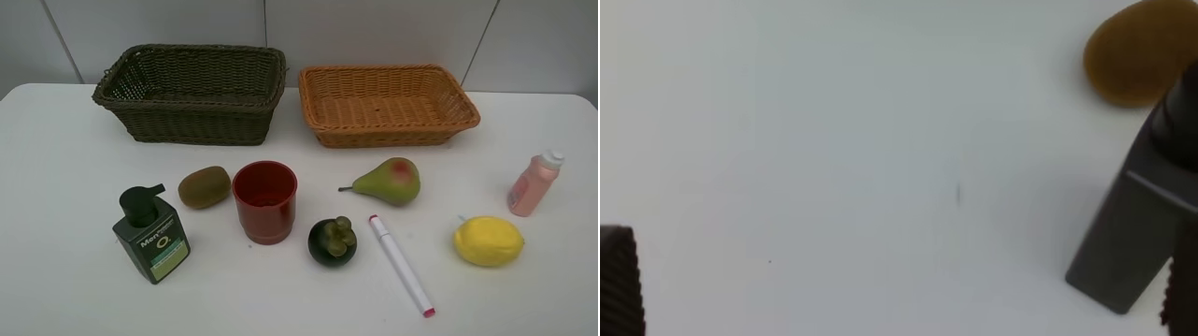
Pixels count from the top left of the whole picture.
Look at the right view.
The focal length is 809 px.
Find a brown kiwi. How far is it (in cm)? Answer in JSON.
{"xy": [1149, 51], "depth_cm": 48.2}
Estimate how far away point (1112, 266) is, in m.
0.385
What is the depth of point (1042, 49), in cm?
54.6
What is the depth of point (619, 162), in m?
0.472
